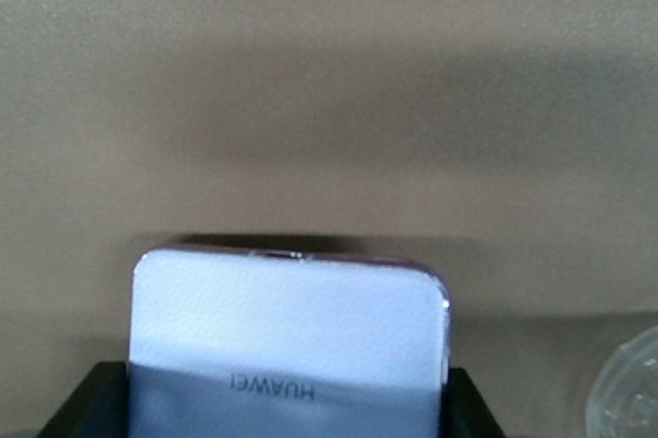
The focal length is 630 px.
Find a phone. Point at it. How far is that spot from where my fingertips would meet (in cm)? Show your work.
Where the fingertips would meet: at (287, 388), depth ≈ 16.4 cm
Phone: at (290, 369), depth ≈ 13.6 cm
Ahead = object depth - fingertip depth = 13.6 - 16.4 = -2.8 cm
Right of the fingertips ≈ 0.2 cm
Down from the fingertips ≈ -1.4 cm
Straight-line distance = √(ahead² + right² + down²) = √((-2.8)² + 0.2² + (-1.4)²) = 3.1 cm
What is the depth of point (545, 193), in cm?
16.8
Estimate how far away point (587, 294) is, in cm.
17.5
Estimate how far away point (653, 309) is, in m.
0.177
